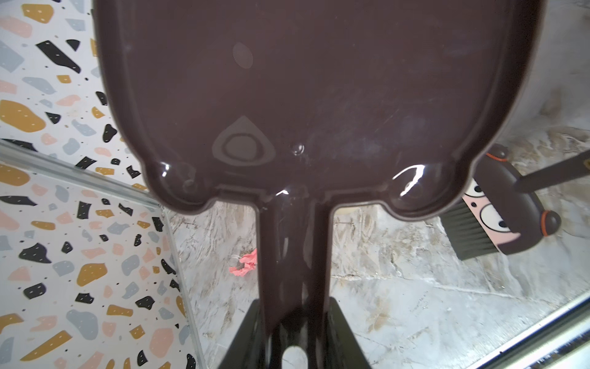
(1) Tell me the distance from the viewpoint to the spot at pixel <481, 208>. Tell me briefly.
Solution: Looks like 28.9cm.
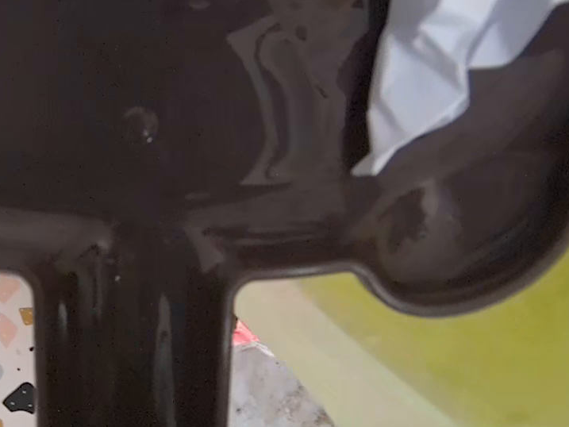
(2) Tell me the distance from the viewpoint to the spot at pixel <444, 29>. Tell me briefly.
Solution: Looks like 8.4cm.
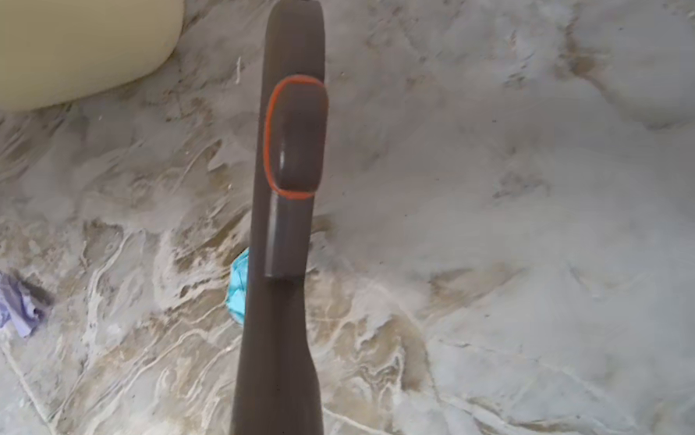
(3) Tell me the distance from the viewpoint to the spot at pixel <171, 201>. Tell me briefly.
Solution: Looks like 35.9cm.
